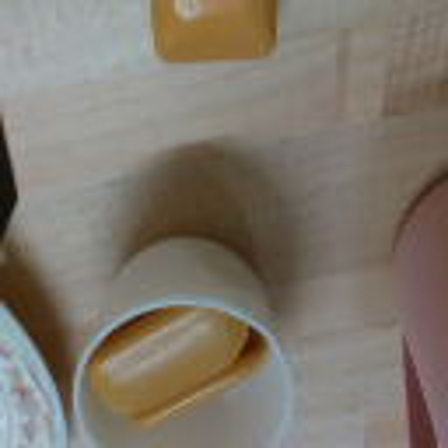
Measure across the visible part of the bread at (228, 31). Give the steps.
True size: about 4.2 cm
Edge pixels: (155, 31), (274, 31)
Size in pixels = 274 - 155 = 119 px
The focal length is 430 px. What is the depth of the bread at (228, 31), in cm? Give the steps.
Distance = focal length * true size / size in pixels = 430 * 4.2 / 119 = 15.2 cm
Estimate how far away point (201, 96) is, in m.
0.185
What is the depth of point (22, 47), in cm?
17.1
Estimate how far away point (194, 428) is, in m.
0.249
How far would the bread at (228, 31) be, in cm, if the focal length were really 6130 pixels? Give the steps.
Distance = focal length * true size / size in pixels = 6130 * 4.2 / 119 = 216.4 cm
